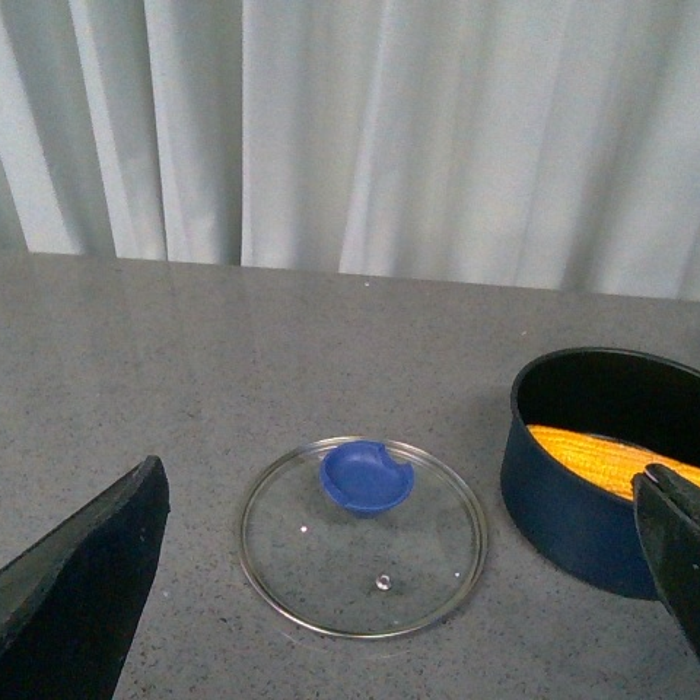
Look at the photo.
Query: Relative to the lid seen at [363, 538], which way is the corn seen at [607, 463] in the photo: right or left?
Result: Right.
Query: For grasp planning: is the width of the lid seen at [363, 538] less than 7.2 cm? (Y/N)
Result: N.
